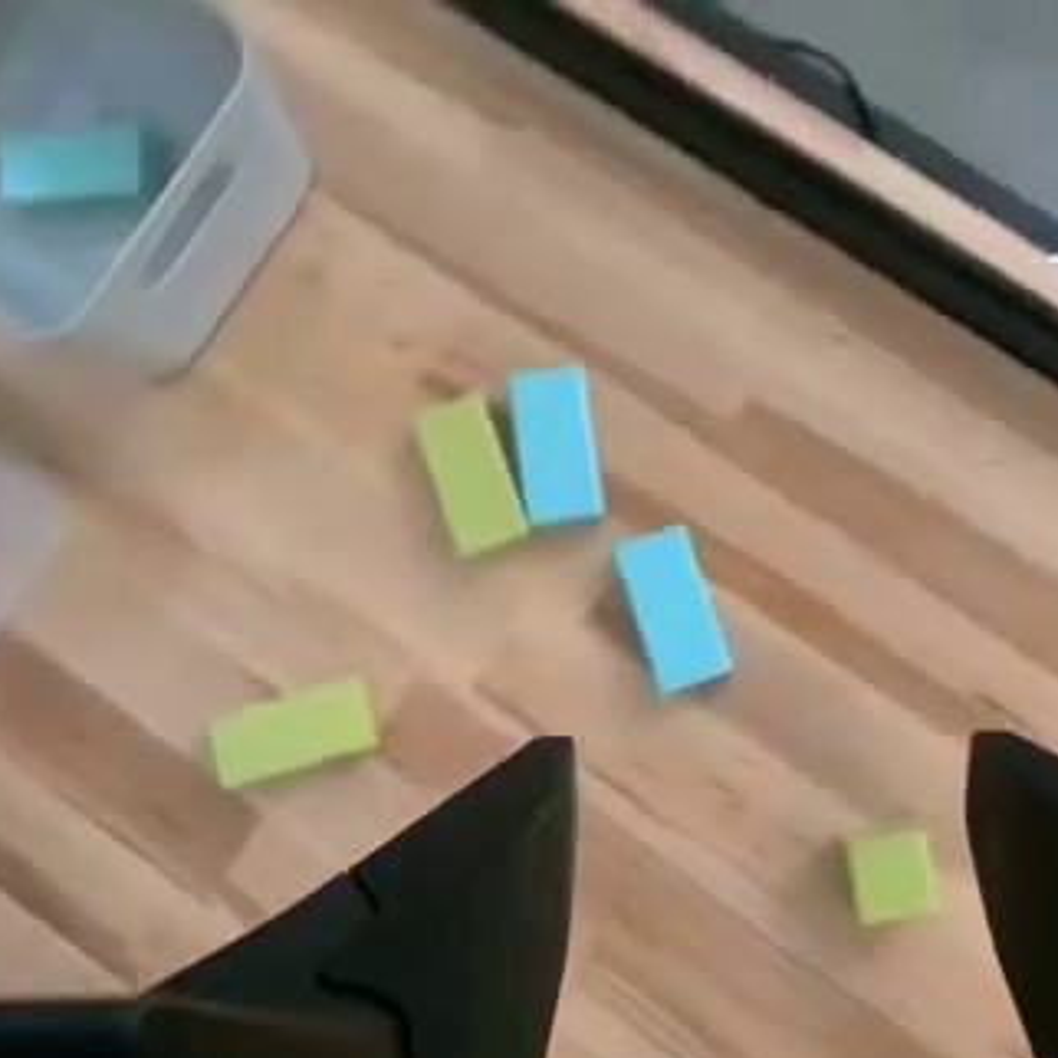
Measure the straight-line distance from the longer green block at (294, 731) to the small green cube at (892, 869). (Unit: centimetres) Around 23.6 cm.
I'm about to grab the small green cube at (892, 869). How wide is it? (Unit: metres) The small green cube at (892, 869): about 0.032 m.
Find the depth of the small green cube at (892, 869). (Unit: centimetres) Somewhere near 38.8 cm.
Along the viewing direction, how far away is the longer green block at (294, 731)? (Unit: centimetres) Looks like 41.9 cm.
